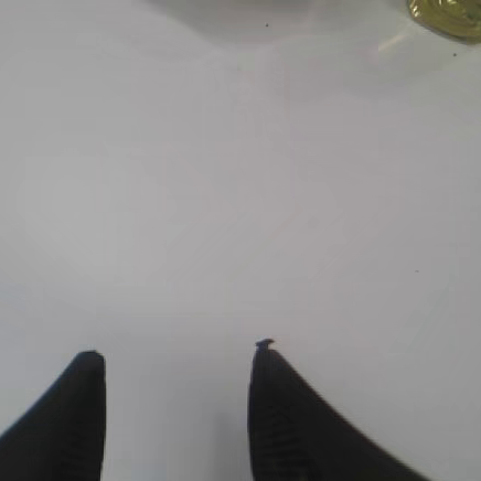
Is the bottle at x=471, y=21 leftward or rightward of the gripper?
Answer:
right
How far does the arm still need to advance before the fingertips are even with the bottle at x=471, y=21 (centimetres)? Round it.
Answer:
25
